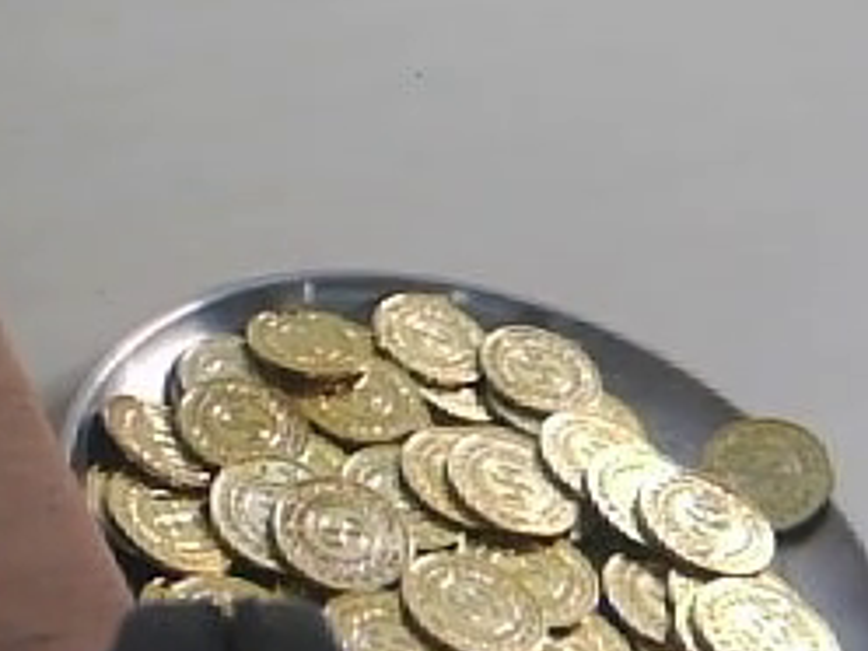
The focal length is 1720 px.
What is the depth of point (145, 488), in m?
0.41
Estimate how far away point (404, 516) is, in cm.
41.8
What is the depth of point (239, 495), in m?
0.41
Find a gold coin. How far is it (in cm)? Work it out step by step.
Pixel: (467, 607)
Endpoints: (407, 571), (536, 648)
Apparent size = sqrt((536 - 407)^2 + (648 - 571)^2) = 150 px
True size: about 3.4 cm
Distance from the camera = focal length * true size / apparent size = 1720 * 3.4 / 150 = 39.0 cm
